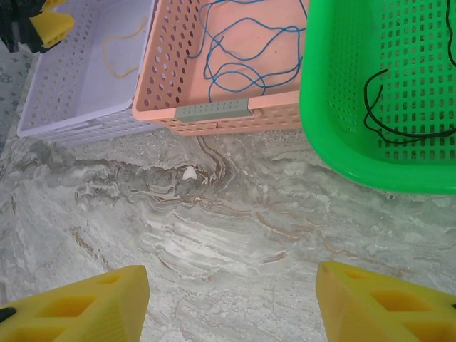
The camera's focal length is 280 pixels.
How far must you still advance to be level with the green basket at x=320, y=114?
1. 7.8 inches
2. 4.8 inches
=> 2
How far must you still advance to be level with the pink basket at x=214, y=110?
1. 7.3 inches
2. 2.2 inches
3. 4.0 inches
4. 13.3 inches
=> 1
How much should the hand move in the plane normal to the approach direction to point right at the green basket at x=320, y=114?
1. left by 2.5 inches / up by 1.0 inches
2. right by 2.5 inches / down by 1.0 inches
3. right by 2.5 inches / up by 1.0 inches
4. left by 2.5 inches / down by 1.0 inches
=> 3
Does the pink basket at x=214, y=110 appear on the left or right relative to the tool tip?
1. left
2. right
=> 1
